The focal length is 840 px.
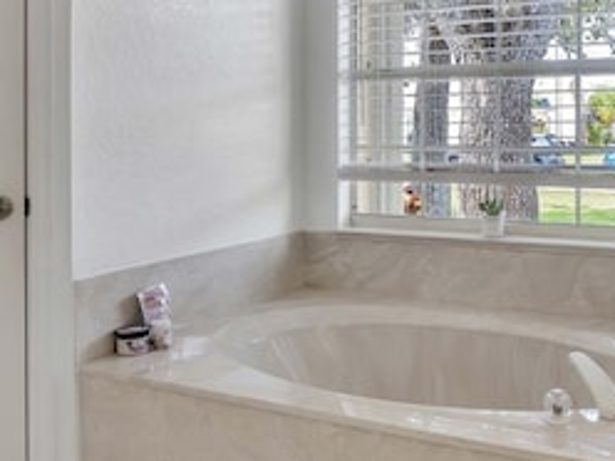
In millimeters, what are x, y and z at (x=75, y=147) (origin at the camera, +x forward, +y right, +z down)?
(2529, -661, -247)

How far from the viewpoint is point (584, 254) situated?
2.83 meters

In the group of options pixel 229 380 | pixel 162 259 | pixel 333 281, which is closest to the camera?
pixel 229 380

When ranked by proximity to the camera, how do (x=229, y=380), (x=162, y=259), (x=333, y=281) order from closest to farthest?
(x=229, y=380) → (x=162, y=259) → (x=333, y=281)

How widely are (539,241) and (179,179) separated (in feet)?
4.17

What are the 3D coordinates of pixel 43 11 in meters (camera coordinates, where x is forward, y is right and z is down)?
(2.46, -0.74, -0.63)

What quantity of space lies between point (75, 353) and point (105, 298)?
0.18m

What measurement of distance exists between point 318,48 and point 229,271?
985 mm

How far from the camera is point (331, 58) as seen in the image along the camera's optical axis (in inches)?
133

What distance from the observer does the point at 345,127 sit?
11.2ft

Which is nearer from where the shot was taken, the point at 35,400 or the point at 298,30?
the point at 35,400

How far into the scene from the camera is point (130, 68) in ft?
8.77

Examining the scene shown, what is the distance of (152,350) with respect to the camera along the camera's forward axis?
2672mm

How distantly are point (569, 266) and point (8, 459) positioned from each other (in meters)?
1.83

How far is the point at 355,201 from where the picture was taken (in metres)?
3.48

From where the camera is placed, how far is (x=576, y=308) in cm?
286

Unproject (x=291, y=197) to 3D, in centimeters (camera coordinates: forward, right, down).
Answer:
(345, -6, -14)

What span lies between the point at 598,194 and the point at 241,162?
1305 mm

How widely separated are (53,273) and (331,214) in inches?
48.3

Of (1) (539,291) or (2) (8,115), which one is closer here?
(2) (8,115)

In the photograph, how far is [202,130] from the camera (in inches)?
117

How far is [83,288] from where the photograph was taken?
259 centimetres

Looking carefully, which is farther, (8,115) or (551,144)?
(551,144)
